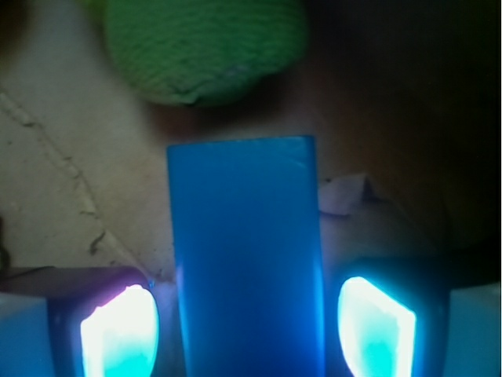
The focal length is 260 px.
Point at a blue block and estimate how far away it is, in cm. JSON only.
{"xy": [245, 210], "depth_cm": 5.5}
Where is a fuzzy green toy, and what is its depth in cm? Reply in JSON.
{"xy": [199, 53], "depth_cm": 4.8}
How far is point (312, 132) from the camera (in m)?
0.07
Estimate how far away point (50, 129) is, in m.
0.07
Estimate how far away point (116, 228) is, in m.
0.08
